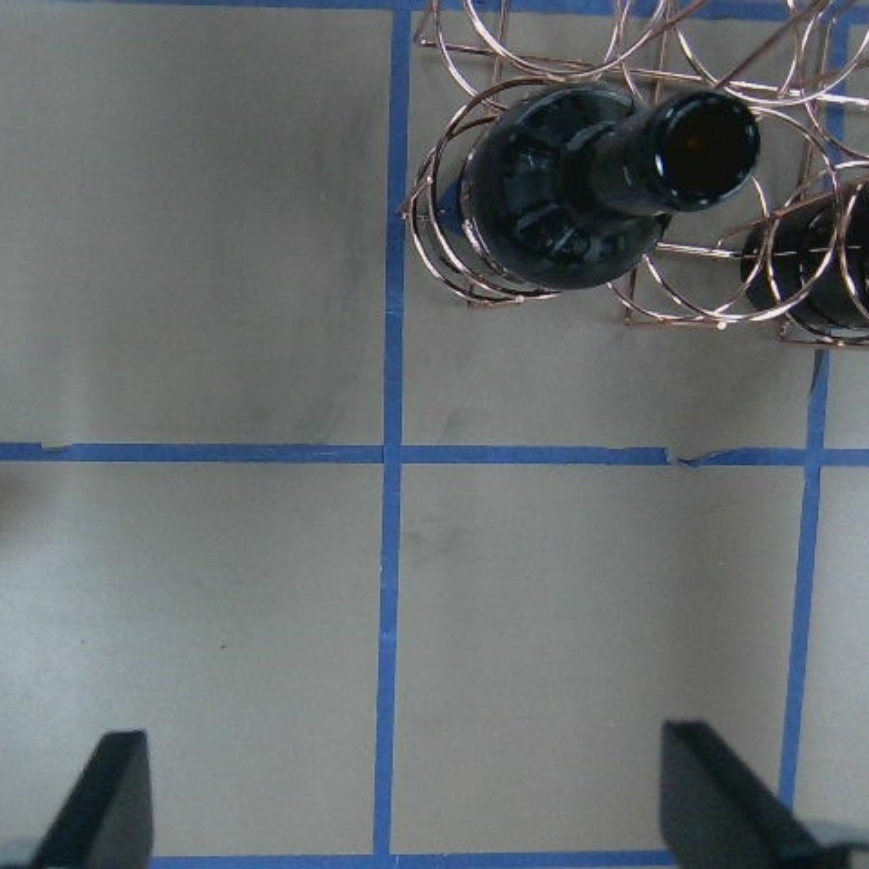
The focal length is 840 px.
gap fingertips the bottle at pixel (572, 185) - 7 in
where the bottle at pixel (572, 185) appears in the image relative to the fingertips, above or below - above
